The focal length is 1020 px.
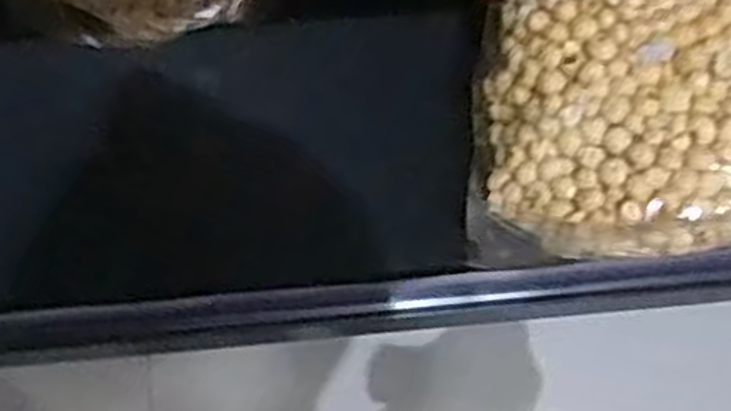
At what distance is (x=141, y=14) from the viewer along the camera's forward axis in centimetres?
75.2

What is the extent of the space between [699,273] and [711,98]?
0.419 ft

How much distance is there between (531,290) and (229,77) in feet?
0.928

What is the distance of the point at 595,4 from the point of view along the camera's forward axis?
68.4 cm

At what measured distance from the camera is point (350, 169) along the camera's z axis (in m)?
0.748

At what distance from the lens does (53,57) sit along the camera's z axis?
79.3 cm

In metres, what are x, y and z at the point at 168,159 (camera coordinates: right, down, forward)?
(-0.150, -0.034, 0.775)

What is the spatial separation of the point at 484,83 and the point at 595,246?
0.145 meters

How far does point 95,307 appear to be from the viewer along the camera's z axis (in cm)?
67.7

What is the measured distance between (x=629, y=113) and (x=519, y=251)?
0.115 m

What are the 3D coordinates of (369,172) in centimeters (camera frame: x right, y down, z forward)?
(0.2, -2.4, 74.2)

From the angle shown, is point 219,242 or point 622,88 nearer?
point 622,88

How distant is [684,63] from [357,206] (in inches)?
9.47

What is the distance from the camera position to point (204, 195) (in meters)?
0.766

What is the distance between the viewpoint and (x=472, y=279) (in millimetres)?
683

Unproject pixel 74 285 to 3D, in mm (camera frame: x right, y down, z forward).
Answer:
(-216, 59, 751)

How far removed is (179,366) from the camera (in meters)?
0.822

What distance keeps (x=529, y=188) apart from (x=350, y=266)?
0.136 m

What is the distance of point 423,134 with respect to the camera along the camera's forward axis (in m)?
0.736

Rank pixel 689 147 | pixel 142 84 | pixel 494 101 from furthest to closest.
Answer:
pixel 142 84 > pixel 494 101 > pixel 689 147

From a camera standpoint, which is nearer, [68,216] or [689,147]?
[689,147]

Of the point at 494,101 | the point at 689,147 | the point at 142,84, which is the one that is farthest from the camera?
the point at 142,84
